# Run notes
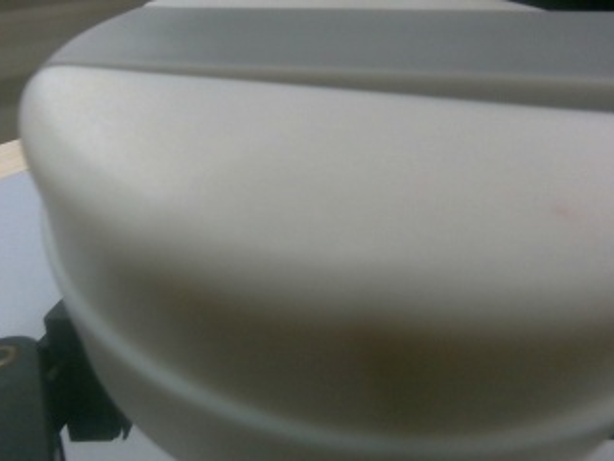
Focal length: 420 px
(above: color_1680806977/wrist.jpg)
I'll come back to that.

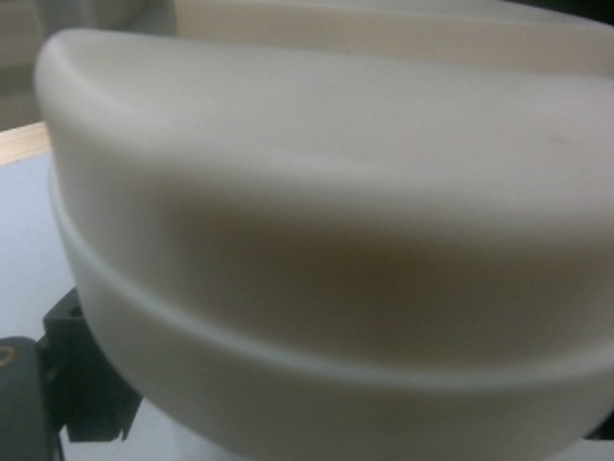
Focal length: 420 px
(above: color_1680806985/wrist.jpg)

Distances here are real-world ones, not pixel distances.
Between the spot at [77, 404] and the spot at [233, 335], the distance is 1.4 inches.
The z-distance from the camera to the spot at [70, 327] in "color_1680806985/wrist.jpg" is 2.6 inches.
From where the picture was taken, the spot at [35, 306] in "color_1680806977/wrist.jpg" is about 6.5 inches away.
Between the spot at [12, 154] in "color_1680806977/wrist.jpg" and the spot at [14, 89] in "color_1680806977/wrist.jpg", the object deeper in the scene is the spot at [14, 89] in "color_1680806977/wrist.jpg".
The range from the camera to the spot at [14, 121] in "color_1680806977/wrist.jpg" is 46.3 inches.
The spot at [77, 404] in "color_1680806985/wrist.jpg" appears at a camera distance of 2.7 inches.
